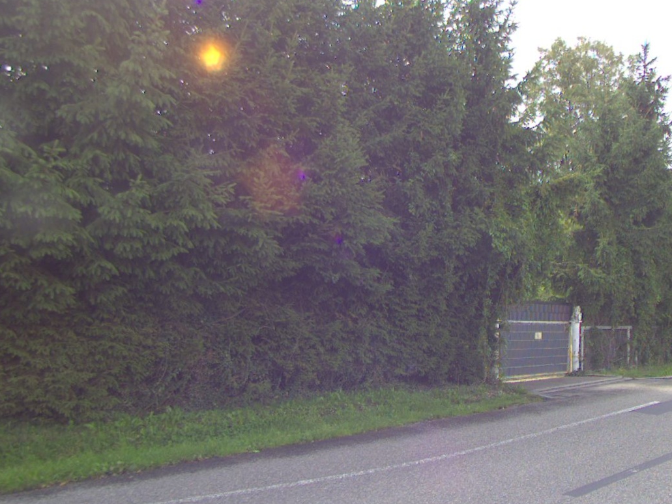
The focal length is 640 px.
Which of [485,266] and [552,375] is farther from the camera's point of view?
[552,375]

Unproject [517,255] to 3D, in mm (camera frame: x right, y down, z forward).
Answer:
(3603, 64, 12497)

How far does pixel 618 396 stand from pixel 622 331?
7233 mm

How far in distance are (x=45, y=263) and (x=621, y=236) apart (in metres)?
14.4

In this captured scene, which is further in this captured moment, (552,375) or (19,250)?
(552,375)

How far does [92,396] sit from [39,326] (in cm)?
109

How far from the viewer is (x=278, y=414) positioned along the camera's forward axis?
29.6 feet

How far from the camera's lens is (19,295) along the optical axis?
290 inches

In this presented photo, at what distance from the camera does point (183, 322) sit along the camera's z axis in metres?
9.09

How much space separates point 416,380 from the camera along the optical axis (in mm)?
12220

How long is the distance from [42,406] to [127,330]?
129cm

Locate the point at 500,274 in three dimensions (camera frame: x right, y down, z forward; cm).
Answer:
(336, 43, 1286)

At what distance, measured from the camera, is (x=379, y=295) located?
37.4ft

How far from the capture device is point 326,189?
8.96 metres

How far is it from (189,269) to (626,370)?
466 inches

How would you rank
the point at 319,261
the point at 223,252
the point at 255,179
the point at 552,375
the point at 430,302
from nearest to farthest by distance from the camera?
the point at 255,179, the point at 223,252, the point at 319,261, the point at 430,302, the point at 552,375

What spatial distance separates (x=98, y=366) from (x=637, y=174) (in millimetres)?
14277

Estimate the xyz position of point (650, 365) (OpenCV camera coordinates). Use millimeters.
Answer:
(8291, 2857, 16238)

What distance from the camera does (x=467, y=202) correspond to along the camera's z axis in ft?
41.6

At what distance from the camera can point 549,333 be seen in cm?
1592

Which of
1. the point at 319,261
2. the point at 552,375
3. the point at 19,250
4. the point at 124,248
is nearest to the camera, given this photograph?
the point at 19,250

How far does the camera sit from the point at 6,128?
7.42m
